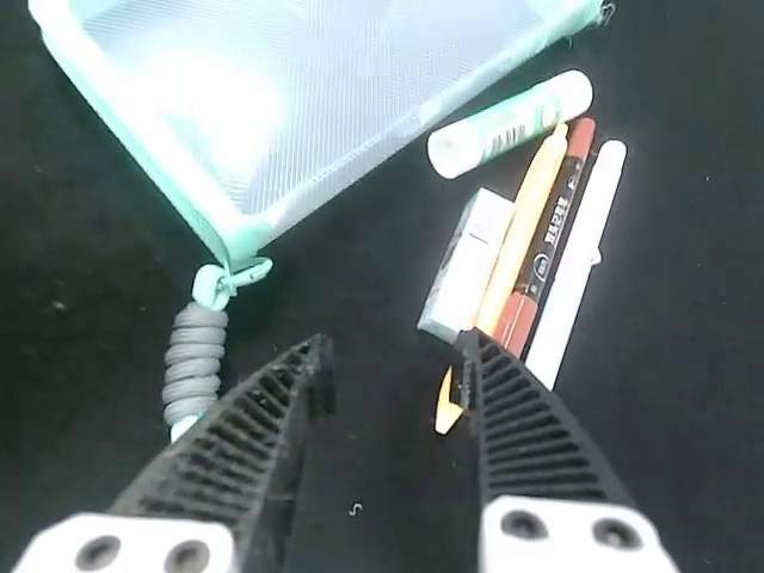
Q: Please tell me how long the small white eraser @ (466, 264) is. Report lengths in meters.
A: 0.059 m
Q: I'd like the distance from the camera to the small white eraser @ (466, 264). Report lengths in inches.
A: 7.6 in
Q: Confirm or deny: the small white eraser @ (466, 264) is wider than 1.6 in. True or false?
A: false
